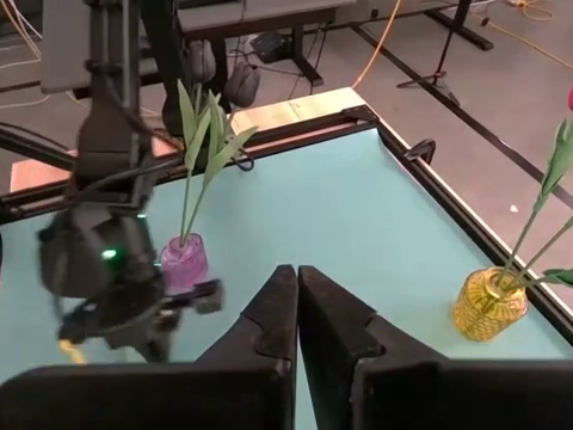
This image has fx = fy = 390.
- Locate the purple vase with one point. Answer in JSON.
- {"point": [185, 259]}
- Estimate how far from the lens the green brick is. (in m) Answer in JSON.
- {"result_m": null}
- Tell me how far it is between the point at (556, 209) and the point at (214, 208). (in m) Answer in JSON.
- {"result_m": 1.879}
